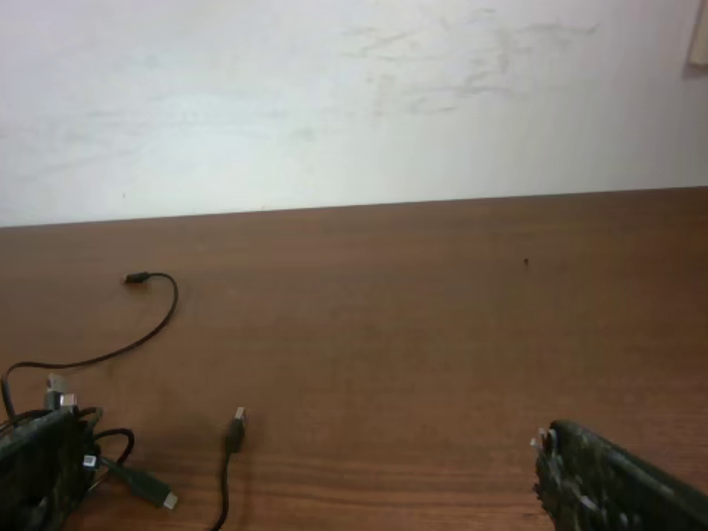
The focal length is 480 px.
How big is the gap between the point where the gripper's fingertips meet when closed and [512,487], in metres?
0.224

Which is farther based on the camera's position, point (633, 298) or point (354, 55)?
point (354, 55)

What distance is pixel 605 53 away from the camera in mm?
534

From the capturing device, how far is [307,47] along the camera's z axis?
54.0 centimetres

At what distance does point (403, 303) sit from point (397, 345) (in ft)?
0.196

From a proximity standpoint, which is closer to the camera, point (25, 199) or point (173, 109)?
point (173, 109)

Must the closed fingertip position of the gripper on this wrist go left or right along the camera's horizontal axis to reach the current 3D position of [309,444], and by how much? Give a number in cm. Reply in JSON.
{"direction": "left", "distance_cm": 2.2}

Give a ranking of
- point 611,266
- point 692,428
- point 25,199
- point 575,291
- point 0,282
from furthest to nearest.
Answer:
1. point 25,199
2. point 0,282
3. point 611,266
4. point 575,291
5. point 692,428

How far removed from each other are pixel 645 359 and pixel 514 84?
0.336 meters

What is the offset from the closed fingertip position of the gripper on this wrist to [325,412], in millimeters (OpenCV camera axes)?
(-12, 67, 236)

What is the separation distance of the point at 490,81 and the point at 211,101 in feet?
1.079

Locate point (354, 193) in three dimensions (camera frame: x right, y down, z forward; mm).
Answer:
(0, -93, 628)

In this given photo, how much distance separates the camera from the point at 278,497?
275mm

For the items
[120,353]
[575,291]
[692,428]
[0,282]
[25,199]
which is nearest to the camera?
[692,428]

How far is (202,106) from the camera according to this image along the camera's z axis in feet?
1.895

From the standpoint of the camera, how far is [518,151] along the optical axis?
592 mm

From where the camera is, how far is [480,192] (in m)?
0.621

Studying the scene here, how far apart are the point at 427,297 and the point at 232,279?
0.655ft

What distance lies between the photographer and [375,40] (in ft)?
1.755

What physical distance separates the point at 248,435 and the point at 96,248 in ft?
1.299

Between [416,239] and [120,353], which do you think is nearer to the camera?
[120,353]

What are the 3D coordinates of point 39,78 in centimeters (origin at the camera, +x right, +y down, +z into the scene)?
(-39.5, -23.4, 56.5)

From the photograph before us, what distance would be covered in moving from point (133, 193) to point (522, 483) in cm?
58.4

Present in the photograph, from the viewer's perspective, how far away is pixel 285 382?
1.172 ft

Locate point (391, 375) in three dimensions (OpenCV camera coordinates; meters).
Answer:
(0.027, 0.081, 0.357)

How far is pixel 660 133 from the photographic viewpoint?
22.65 inches

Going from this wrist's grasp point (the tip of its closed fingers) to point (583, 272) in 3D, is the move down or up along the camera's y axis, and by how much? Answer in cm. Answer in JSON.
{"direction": "up", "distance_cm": 2.8}
